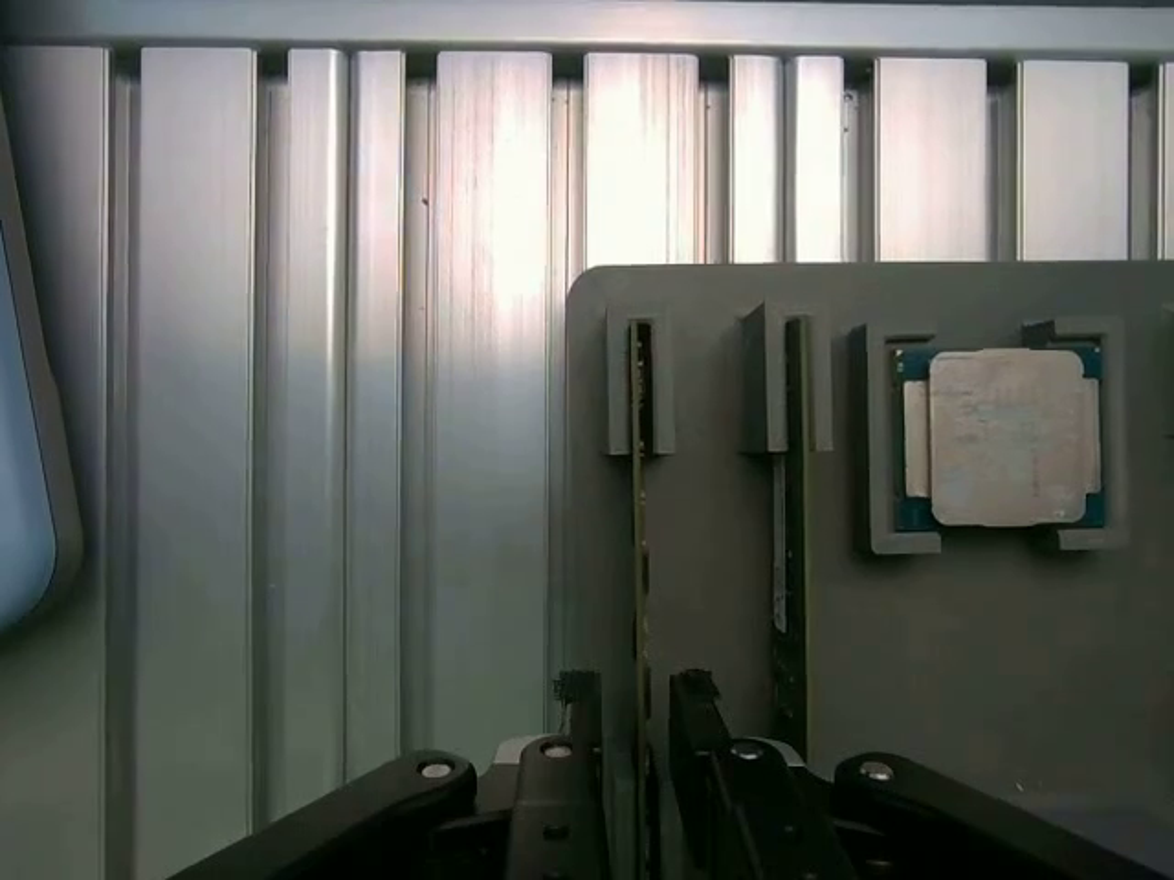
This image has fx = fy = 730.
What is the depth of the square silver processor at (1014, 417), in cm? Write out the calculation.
True size: about 4.3 cm
Endpoints: (1014, 349), (1014, 527)
Size in the image = 527 - 349 = 178 px
Depth = focal length * true size / size in the image = 730 * 4.3 / 178 = 17.6 cm
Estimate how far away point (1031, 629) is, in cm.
18.7
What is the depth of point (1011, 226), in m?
0.197
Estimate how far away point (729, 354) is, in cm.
18.7
